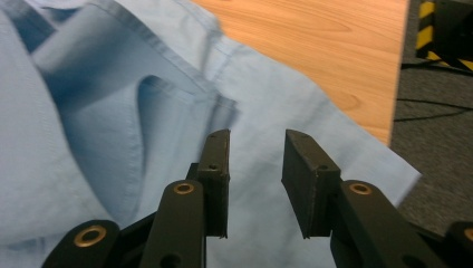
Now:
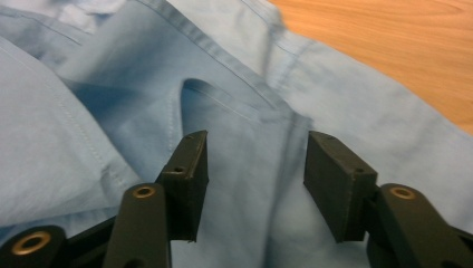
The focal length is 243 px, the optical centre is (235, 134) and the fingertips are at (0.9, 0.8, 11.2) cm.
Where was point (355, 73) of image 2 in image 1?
[274, 71]
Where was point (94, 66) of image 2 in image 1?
[58, 61]
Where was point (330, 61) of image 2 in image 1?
[255, 61]
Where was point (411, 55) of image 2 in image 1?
[315, 60]
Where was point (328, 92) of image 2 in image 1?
[253, 84]
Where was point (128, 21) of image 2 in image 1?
[88, 25]
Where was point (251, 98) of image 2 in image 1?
[190, 87]
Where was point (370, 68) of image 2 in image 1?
[285, 68]
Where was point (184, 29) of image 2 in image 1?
[136, 29]
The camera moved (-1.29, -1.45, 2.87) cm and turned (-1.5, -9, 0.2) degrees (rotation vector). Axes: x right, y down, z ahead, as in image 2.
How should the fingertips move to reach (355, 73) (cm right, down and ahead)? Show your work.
Match in image 1: (274, 71)
Lens distortion: small
Without the rotation = (274, 71) rotated by (1.5, 9, -0.2) degrees = (315, 61)
Disparity in x = 315 - 355 = -40 px
Pixels from centre = 315 - 235 = 80 px
Depth = (focal length × move right - pixels from centre × move ahead) / disparity = (243 × (-1.29) - 80 × 2.87) / (-40) = (-313.47 - 229.6) / (-40) = -543.07 / (-40) = 13.6 cm
Right of the camera = (x - centre x) × depth / focal length = (355 - 235) × 13.6 / 243 = 6.7 cm
Down from the camera = (y - centre y) × depth / focal length = (73 - 134) × 13.6 / 243 = -3.4 cm
From the fingertips = (right, down, depth) - fingertips = (6.7, -3.4, 13.6) - (0.9, 0.8, 11.2) = (5.8, -4.2, 2.4) cm
Between the fingers? no
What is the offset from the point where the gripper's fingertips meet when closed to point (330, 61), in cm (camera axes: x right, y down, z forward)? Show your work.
Match in image 1: (255, 61)
Lens distortion: small
Without the rotation = (255, 61) rotated by (1.5, 9, -0.2) degrees = (294, 52)
Disparity in x = 294 - 330 = -36 px
Pixels from centre = 294 - 235 = 59 px
Depth = (focal length × move right - pixels from centre × move ahead) / disparity = (243 × (-1.29) - 59 × 2.87) / (-36) = (-313.47 - 169.33) / (-36) = -482.8 / (-36) = 13.4 cm
Right of the camera = (x - centre x) × depth / focal length = (330 - 235) × 13.4 / 243 = 5.2 cm
Down from the camera = (y - centre y) × depth / focal length = (61 - 134) × 13.4 / 243 = -4.0 cm
From the fingertips = (right, down, depth) - fingertips = (5.2, -4.0, 13.4) - (0.9, 0.8, 11.2) = (4.3, -4.8, 2.2) cm
Between the fingers? no
